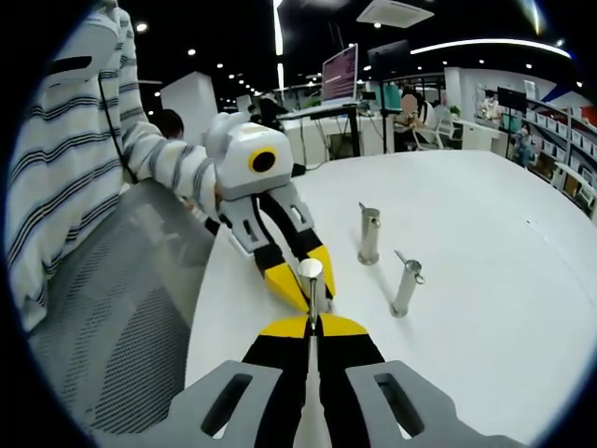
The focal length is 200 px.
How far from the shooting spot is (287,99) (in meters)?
4.663

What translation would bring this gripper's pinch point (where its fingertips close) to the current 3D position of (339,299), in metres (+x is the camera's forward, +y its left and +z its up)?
(0.067, -0.028, -0.010)

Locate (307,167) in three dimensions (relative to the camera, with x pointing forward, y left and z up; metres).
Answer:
(0.559, 0.001, 0.178)

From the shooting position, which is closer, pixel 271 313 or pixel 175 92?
pixel 271 313

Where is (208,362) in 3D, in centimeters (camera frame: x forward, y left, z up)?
(14.3, 9.6, -12.9)

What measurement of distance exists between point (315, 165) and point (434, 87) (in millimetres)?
6202

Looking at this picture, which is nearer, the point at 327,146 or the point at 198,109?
the point at 327,146

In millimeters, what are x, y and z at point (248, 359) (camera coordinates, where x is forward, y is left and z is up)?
(61, 22, -50)

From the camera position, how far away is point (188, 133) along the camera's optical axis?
2974 millimetres

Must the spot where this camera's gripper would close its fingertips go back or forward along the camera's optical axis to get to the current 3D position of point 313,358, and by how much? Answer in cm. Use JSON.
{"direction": "forward", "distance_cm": 2.4}

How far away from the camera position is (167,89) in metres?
2.453

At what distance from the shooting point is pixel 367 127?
1.759 meters

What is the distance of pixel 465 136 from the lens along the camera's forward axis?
2131mm

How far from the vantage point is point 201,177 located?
22.7 centimetres

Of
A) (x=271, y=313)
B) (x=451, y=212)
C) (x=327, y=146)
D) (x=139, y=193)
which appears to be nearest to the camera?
(x=271, y=313)

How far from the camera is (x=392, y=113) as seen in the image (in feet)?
4.910

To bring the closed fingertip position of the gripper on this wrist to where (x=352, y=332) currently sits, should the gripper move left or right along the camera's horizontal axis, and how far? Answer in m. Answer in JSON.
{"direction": "right", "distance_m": 0.018}

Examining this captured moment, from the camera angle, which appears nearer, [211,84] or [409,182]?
[409,182]

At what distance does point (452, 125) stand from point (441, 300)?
3590 mm

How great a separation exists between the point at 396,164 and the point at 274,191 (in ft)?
1.414

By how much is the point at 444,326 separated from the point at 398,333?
0.048 m

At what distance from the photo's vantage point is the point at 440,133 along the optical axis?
8.213ft

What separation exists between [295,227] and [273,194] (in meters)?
0.044

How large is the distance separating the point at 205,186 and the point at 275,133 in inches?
4.80

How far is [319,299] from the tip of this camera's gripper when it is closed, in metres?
0.031

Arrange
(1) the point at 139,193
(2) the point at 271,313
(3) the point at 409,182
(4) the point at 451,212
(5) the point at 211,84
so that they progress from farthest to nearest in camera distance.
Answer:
(5) the point at 211,84, (3) the point at 409,182, (4) the point at 451,212, (1) the point at 139,193, (2) the point at 271,313

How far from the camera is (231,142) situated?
15.1 cm
